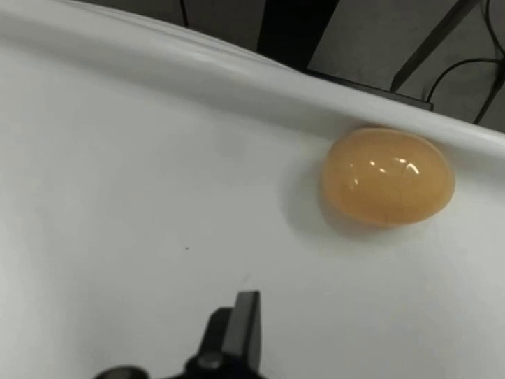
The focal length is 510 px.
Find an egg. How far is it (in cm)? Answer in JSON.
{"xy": [390, 179], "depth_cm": 24.3}
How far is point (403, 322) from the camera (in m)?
0.285
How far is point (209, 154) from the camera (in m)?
0.268
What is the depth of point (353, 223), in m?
0.279
